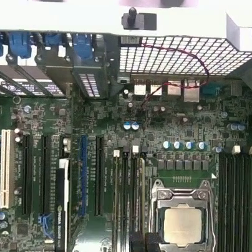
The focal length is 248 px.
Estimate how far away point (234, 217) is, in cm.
29.1
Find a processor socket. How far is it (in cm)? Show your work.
Pixel: (182, 223)
Opposite edges: (150, 219), (212, 219)
Apparent span = 212 - 150 = 62 px
Real span ≈ 7.3 cm
Distance = focal length * real span / apparent span = 248 * 7.3 / 62 = 29.2 cm
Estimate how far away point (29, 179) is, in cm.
27.8
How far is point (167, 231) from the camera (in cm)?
28.1
